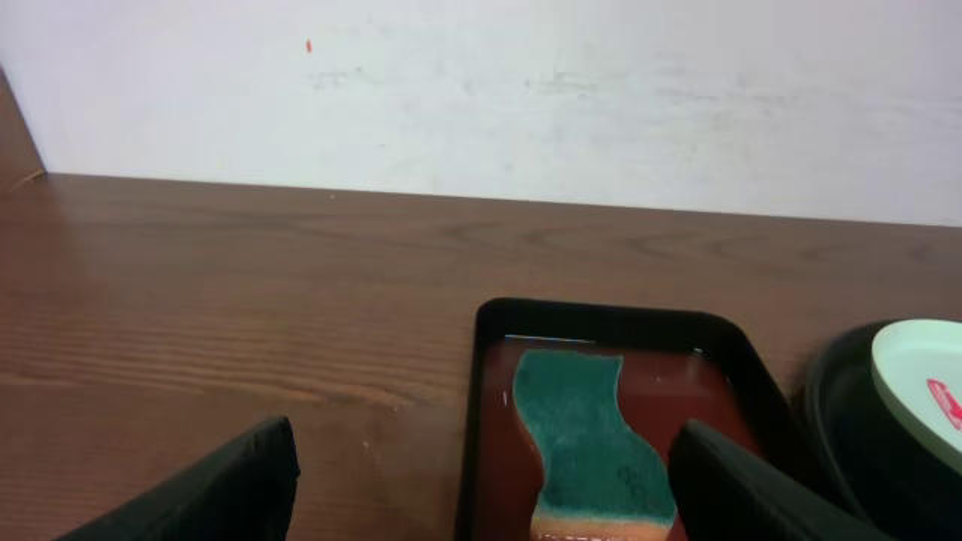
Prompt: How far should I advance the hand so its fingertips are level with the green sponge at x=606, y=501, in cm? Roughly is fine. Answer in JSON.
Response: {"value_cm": 9}

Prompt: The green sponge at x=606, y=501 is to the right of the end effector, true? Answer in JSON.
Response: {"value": true}

